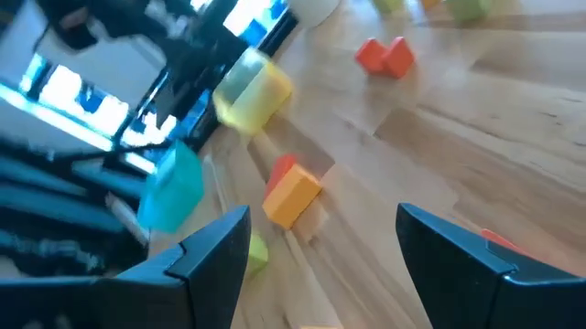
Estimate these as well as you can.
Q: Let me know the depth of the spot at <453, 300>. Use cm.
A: The camera is 7.4 centimeters from the spot at <453, 300>.
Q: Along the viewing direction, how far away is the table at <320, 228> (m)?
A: Around 0.292 meters.
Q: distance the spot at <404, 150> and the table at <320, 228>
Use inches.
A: It's about 4.3 inches.
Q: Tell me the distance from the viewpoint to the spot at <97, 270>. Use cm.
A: About 78.2 centimeters from the camera.
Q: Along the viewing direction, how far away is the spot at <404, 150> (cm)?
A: I'd estimate 26.6 centimeters.
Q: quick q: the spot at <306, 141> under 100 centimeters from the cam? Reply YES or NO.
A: YES
